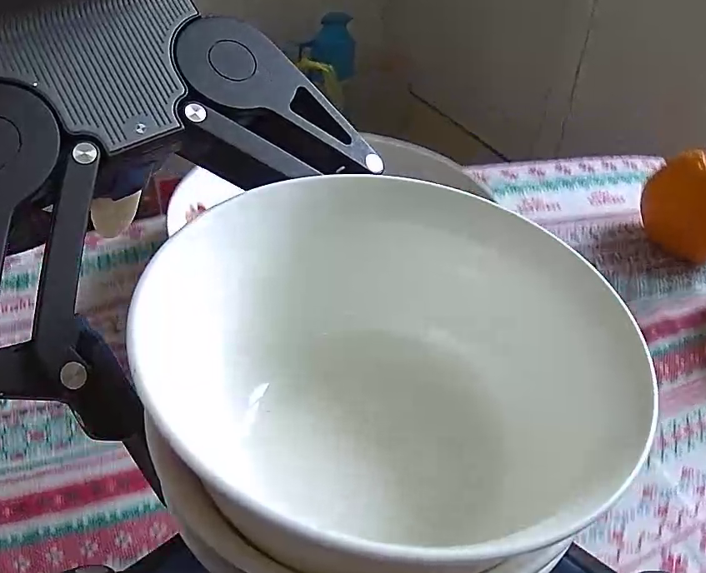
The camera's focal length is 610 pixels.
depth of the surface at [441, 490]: 13.2 cm.
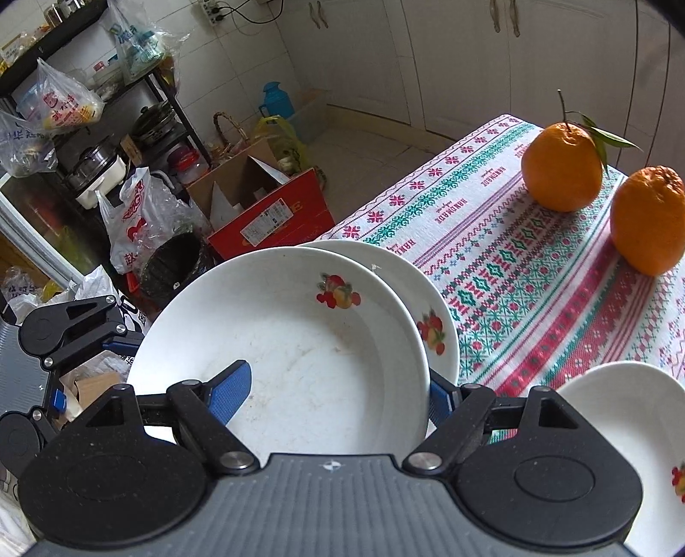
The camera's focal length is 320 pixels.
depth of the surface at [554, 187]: 21.1 cm.
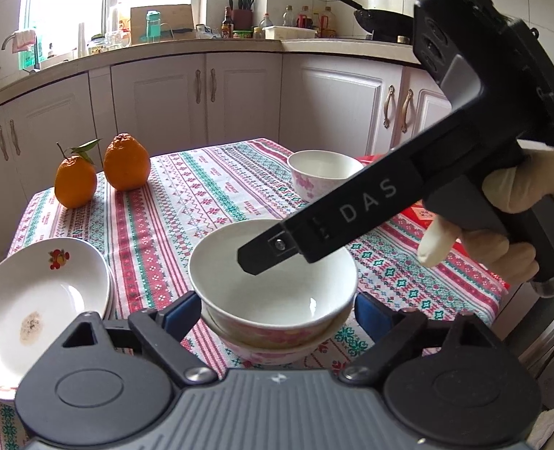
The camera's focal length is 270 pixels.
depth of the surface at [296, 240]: 9.6 cm.
